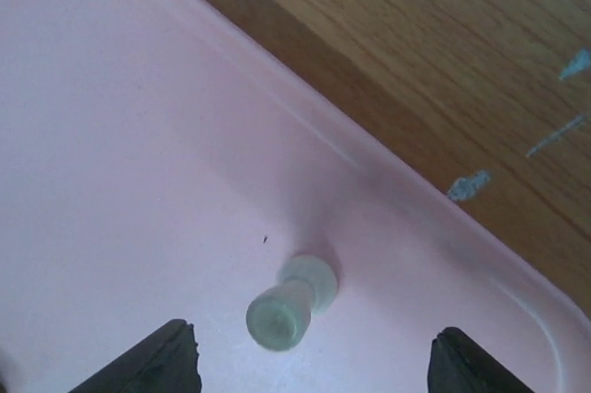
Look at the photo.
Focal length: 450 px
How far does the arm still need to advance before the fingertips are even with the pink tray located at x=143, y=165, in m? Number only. 0.054
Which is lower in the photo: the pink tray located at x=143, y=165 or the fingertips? the fingertips
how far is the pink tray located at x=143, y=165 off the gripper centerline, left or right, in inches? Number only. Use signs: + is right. -2.1
